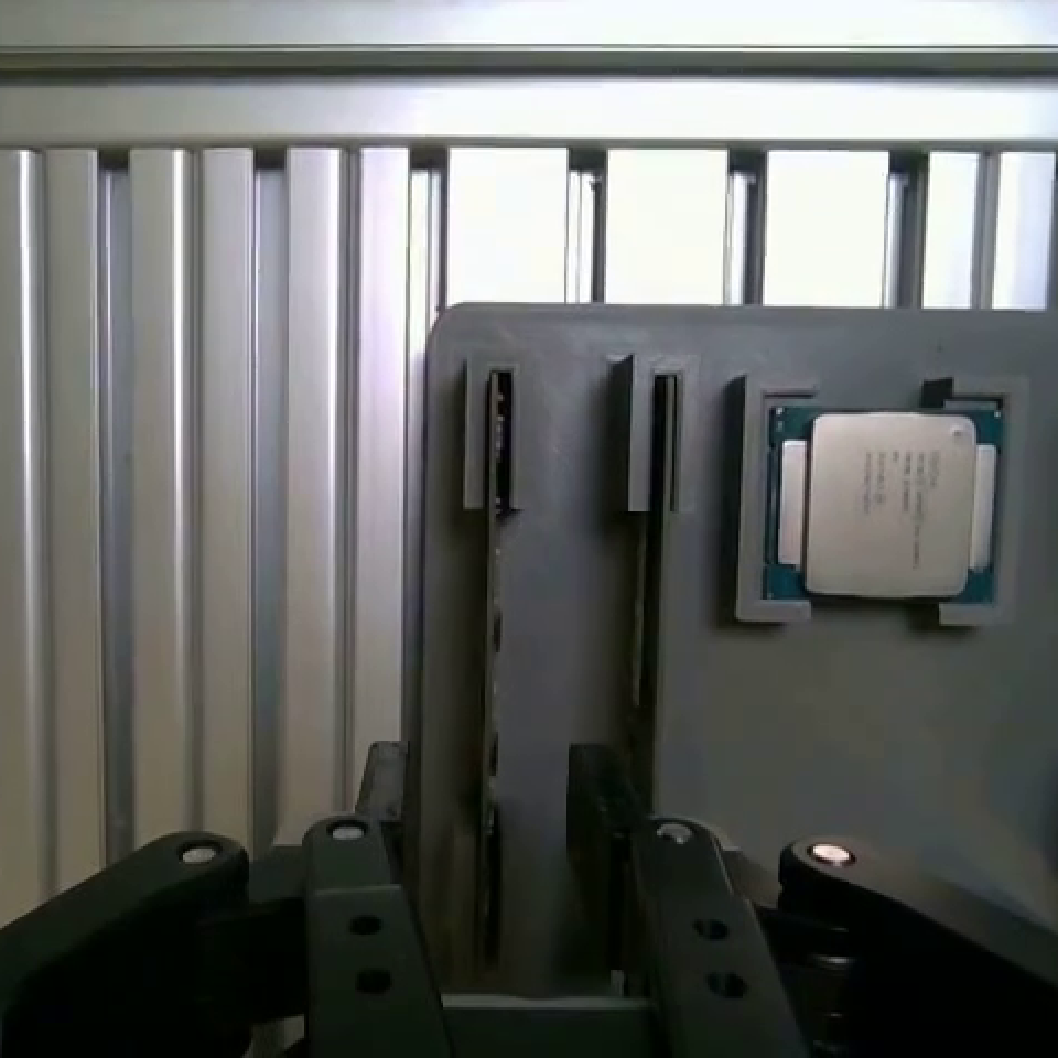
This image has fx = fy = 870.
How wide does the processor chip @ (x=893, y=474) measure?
~3.8 cm
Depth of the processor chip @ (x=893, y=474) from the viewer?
~19.7 cm
